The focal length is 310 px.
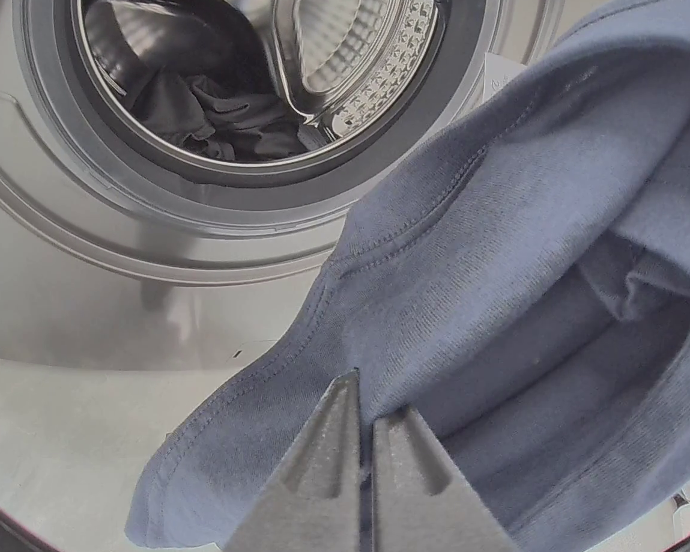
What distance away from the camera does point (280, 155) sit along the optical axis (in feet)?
1.051

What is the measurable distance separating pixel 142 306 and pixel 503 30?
41.0 centimetres

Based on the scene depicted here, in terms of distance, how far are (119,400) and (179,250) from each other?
27.1 cm

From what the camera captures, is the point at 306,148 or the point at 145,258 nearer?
the point at 145,258

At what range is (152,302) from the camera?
0.923 feet

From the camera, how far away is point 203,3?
28.1 cm

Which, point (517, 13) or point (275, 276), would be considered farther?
point (275, 276)

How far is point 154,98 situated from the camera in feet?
0.831

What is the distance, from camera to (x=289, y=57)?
0.392 meters

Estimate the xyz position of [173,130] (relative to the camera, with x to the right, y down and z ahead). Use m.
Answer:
(-0.170, -0.135, 0.260)

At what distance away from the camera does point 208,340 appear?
0.384 metres

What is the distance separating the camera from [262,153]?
1.028ft

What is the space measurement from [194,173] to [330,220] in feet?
0.431

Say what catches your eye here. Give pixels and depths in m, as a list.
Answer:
- dark garment [215, 113]: 0.284 m

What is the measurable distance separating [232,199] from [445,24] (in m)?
0.237

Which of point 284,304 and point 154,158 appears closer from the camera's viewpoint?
point 154,158

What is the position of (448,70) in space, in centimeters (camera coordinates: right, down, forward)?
(8.7, -17.0, 21.7)

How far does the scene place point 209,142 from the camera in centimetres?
28.5
